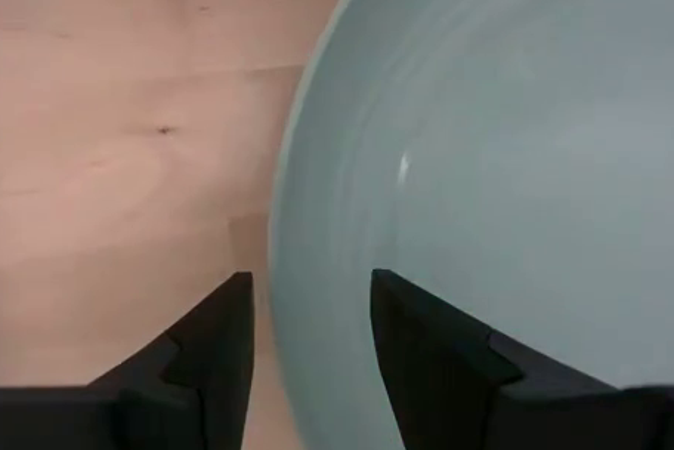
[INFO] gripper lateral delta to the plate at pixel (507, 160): Right: 7.5 centimetres.
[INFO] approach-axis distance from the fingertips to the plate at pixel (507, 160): 6.8 centimetres.
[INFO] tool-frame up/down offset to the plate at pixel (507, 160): Up: 1.4 centimetres.
